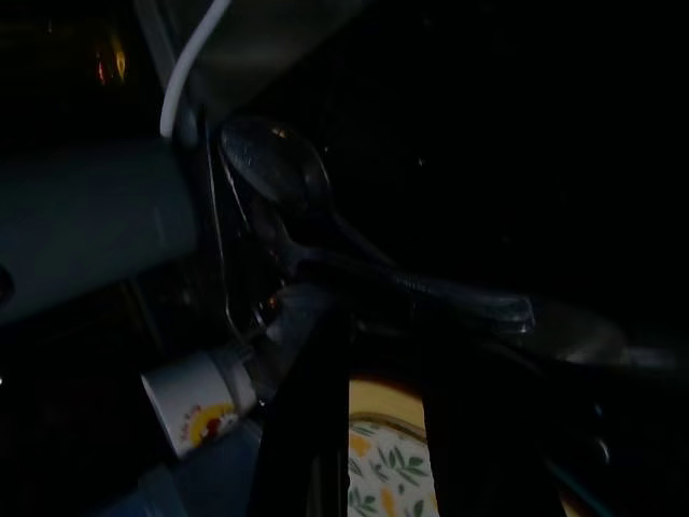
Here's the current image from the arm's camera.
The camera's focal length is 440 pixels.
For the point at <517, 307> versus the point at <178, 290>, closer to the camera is the point at <517, 307>.
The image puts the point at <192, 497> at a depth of 0.359 meters.
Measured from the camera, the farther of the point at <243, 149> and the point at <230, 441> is the point at <230, 441>.
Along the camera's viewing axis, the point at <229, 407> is 0.398 meters out.
